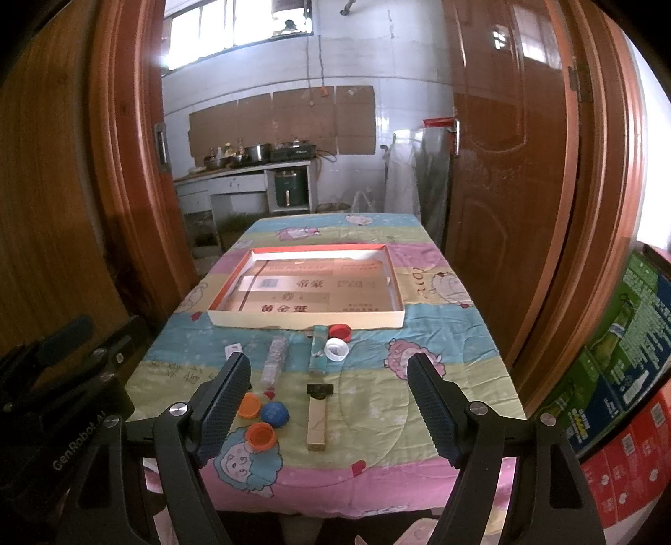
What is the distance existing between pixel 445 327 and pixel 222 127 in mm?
2552

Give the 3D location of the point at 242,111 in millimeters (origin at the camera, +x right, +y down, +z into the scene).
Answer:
(-815, -1624, 1889)

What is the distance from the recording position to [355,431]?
0.787 ft

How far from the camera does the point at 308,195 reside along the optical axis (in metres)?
1.910

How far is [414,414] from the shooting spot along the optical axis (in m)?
0.249

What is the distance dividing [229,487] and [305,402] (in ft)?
0.432

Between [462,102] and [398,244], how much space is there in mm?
847

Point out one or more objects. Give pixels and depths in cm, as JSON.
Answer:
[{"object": "shallow cardboard tray", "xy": [306, 320], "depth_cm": 36.8}, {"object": "kitchen counter", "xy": [250, 169], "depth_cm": 169.4}, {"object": "table", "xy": [453, 335], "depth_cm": 34.7}, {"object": "dark cap", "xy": [320, 390], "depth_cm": 26.5}]

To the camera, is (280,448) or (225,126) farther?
(225,126)

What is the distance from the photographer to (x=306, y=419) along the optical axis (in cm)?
25.4

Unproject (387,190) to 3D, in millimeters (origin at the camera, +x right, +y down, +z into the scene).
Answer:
(380, -649, 1623)

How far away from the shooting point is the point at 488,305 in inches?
31.14

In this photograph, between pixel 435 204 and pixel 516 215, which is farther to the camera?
pixel 435 204

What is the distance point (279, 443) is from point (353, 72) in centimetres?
249.2

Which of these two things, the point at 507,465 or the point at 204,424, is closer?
the point at 204,424

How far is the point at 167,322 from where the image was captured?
398 mm

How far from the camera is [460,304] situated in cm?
40.7

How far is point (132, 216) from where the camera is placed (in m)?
0.323
